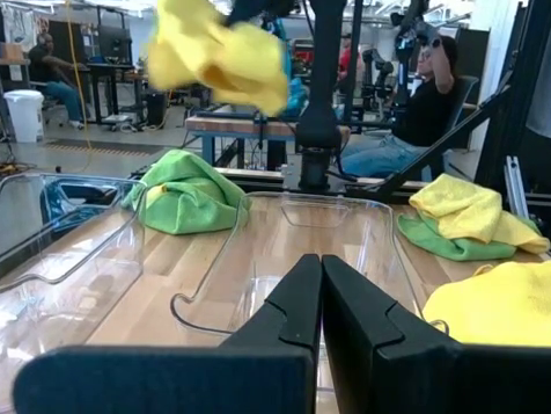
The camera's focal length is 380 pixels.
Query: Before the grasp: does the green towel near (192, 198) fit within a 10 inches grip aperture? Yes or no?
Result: Yes.
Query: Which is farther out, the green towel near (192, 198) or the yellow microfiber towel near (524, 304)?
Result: green towel
